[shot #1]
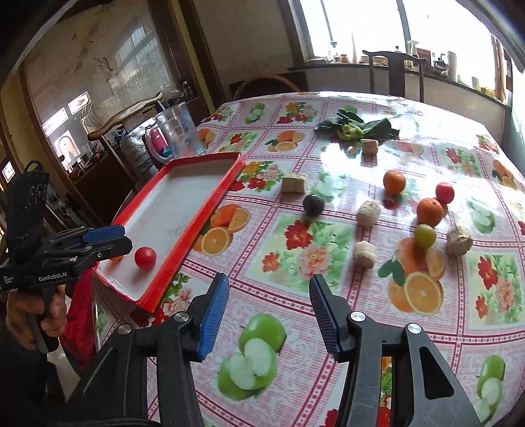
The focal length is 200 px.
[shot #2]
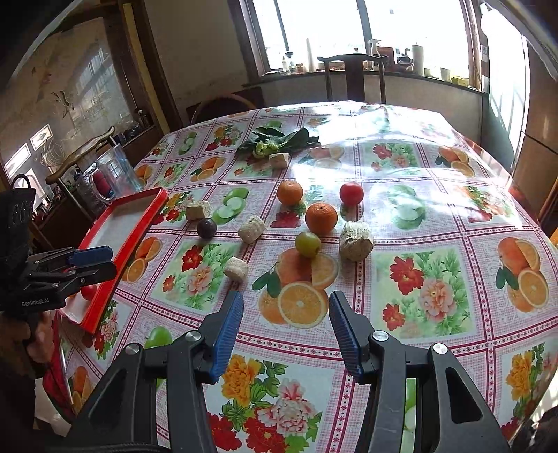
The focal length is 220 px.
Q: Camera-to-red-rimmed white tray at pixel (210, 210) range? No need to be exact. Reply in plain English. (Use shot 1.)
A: About 279 millimeters.
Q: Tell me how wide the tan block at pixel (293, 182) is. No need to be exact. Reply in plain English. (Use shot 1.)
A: About 33 millimeters across.
